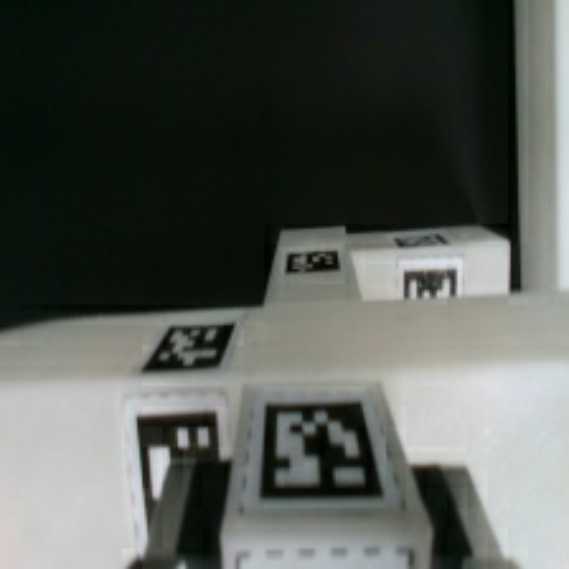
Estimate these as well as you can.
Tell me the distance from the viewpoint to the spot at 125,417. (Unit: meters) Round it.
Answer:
Looks like 0.09 m.
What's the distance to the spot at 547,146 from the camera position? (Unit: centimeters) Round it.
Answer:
Its depth is about 16 cm.
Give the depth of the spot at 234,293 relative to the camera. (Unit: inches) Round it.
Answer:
About 8 in from the camera.
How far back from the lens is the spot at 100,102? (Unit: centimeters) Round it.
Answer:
Approximately 18 cm.
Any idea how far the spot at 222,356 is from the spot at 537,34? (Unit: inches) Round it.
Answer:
Straight line: 6 in.
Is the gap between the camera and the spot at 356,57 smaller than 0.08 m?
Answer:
No
